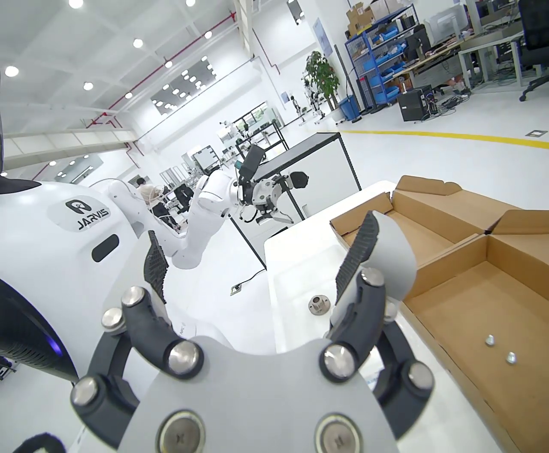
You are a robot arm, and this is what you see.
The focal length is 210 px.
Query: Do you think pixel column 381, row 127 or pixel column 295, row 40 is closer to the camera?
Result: pixel column 381, row 127
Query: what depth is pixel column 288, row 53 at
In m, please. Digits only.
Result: 5.51
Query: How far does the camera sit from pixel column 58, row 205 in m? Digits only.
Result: 0.31
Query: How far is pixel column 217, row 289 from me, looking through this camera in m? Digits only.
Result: 2.15
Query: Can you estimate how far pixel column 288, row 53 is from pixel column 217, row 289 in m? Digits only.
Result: 6.36
